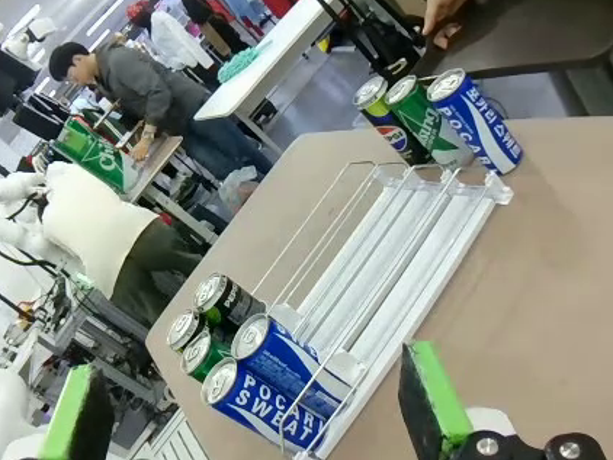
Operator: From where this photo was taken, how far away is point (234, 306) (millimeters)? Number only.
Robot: 620
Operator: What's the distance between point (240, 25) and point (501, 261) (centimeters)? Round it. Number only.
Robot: 407
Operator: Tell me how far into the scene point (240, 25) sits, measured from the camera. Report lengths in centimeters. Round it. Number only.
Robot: 413
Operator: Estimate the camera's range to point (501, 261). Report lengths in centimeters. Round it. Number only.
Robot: 52
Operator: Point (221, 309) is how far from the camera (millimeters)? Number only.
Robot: 611
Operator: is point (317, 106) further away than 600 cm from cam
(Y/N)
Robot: N
